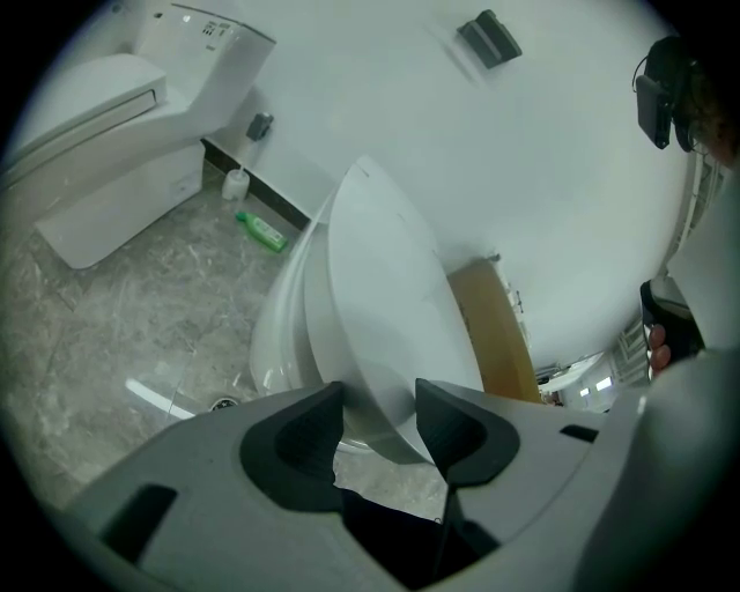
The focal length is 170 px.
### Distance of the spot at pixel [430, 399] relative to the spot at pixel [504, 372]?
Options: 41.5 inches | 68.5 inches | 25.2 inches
25.2 inches

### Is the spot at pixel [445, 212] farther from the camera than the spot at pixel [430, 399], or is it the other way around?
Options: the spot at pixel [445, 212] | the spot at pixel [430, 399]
the spot at pixel [445, 212]

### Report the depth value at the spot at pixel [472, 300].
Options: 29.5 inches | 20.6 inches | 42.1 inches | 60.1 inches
29.5 inches

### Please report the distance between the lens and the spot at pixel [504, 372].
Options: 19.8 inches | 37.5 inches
19.8 inches

